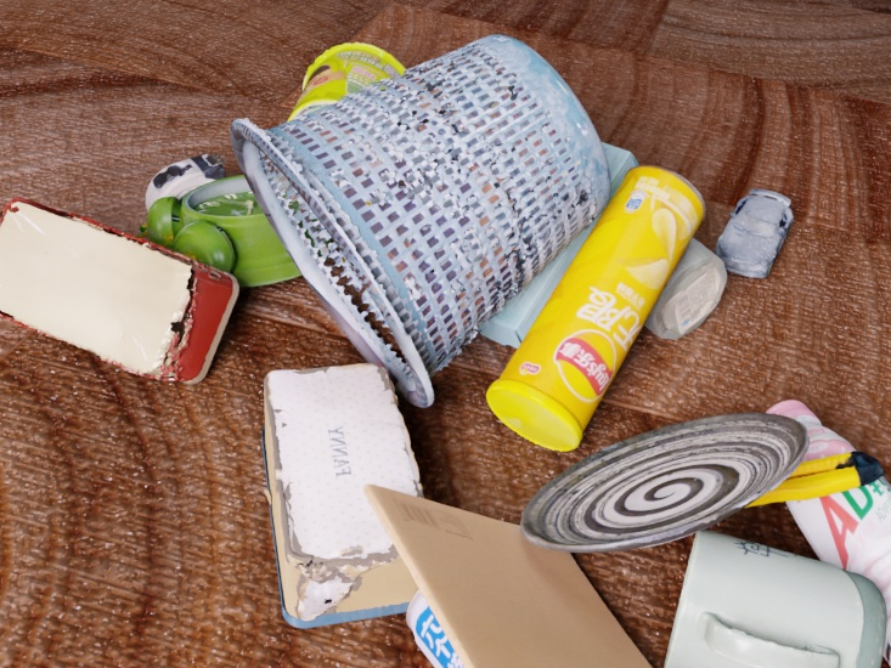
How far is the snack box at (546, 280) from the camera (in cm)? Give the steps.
Edges: (624, 149), (495, 343)
Physical size ~ 18.1 cm
Size in the image = sqrt((624 - 495)**2 + (343 - 149)**2) = 233 px
Focal length ~ 1120 px
Distance from the camera = focal length * physical size / size in the image = 1120 * 18.1 / 233 = 87.0 cm
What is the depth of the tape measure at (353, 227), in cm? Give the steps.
Edges: (339, 204), (363, 257)
Physical size ~ 4.8 cm
Size in the image = sqrt((363 - 339)**2 + (257 - 204)**2) = 58 px
Distance from the camera = focal length * physical size / size in the image = 1120 * 4.8 / 58 = 92.7 cm
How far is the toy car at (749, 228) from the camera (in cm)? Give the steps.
Edges: (775, 192), (734, 274)
Physical size ~ 8.4 cm
Size in the image = sqrt((775 - 734)**2 + (274 - 192)**2) = 92 px
Distance from the camera = focal length * physical size / size in the image = 1120 * 8.4 / 92 = 102.3 cm
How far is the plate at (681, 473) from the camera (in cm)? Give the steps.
Edges: (521, 531), (805, 437)
Physical size ~ 17.8 cm
Size in the image = sqrt((805 - 521)**2 + (531 - 437)**2) = 299 px
Distance from the camera = focal length * physical size / size in the image = 1120 * 17.8 / 299 = 66.7 cm
